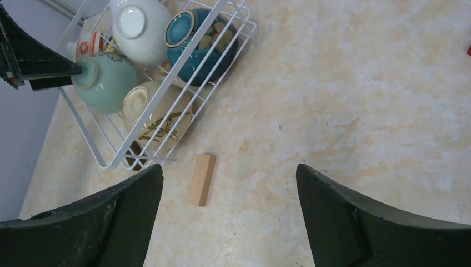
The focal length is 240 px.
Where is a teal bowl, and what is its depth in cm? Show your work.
Position in the image: (106, 80)
Edge pixels: (86, 104), (118, 54)
Apparent size = sqrt((118 - 86)^2 + (104 - 54)^2) = 59 px
Physical size ≈ 10.5 cm
Depth = focal length * physical size / apparent size = 240 * 10.5 / 59 = 42.7 cm
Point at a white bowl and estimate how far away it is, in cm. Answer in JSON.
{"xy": [143, 16], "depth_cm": 39.2}
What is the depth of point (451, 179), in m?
0.221
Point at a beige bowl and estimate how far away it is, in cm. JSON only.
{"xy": [141, 94], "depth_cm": 35.6}
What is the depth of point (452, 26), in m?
0.255
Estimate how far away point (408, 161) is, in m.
0.242
